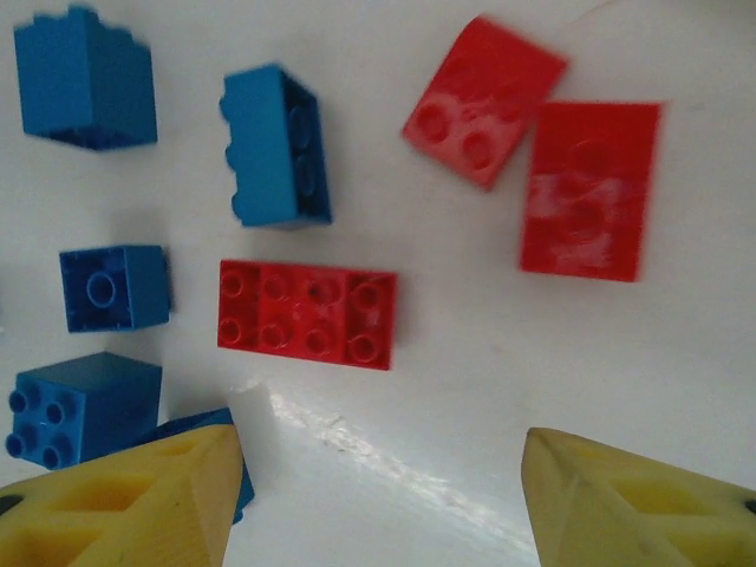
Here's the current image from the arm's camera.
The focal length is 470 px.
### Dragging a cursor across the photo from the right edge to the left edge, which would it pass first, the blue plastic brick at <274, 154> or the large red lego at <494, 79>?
the large red lego

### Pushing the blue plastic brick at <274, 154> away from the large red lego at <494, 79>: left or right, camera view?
left

